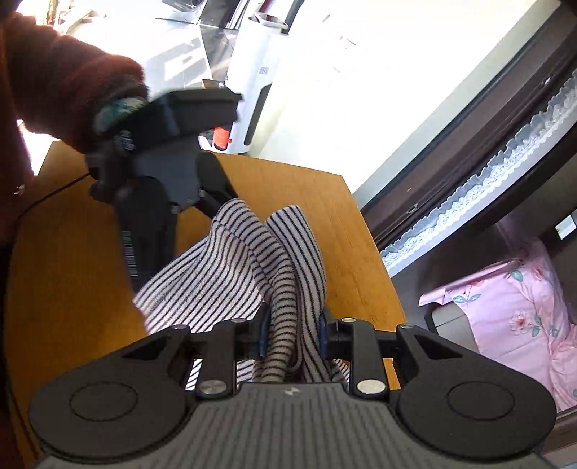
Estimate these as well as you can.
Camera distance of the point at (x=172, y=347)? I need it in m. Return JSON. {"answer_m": 0.075}
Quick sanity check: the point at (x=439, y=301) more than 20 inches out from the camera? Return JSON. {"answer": true}
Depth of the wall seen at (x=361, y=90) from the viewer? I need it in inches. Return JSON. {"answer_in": 23.1}
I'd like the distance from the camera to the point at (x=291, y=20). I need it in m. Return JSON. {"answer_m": 0.559}
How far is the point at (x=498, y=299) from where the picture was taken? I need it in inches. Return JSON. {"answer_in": 33.7}
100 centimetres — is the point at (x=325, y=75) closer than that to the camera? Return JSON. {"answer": true}
